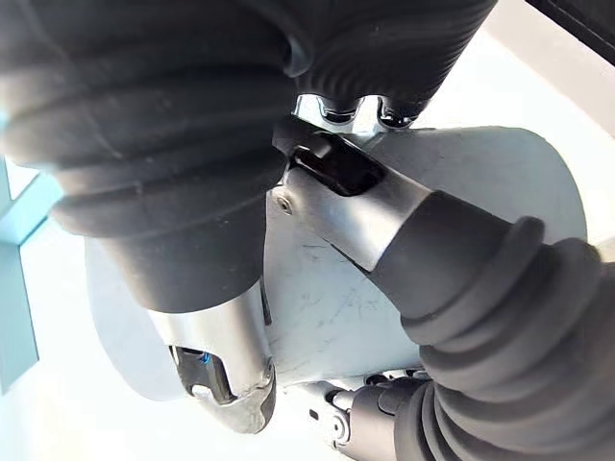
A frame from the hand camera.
Input: I'd like the distance from the camera to pixel (469, 312). Tell me briefly.
Output: Around 2.4 inches.
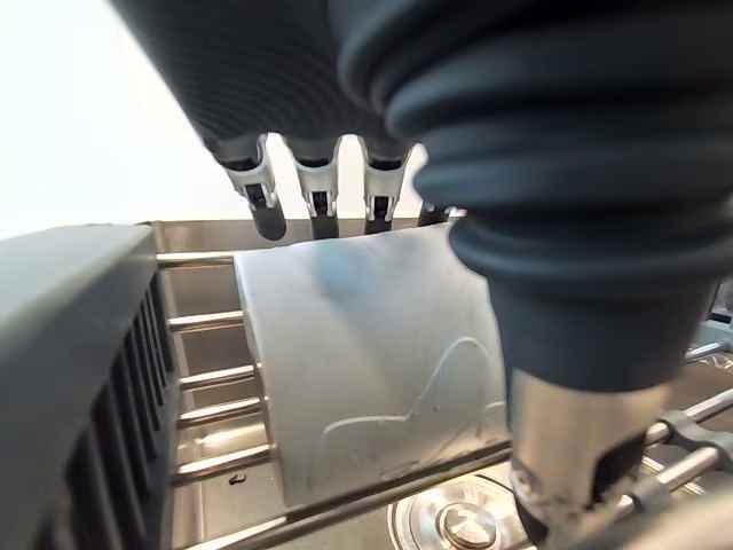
Input: I'd like the distance from the camera to pixel (298, 363). Tell me briefly.
Output: Around 3.5 inches.
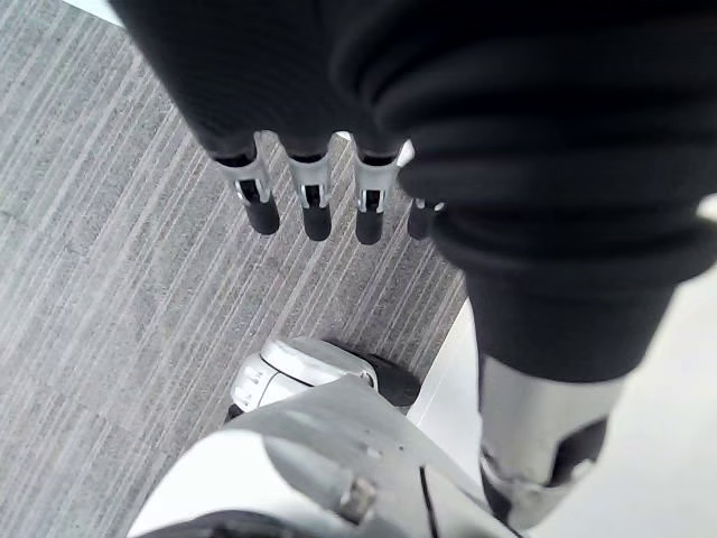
Input: I'd like the distance from the camera to pixel (92, 475). Tell me briefly.
Output: Around 22.3 inches.
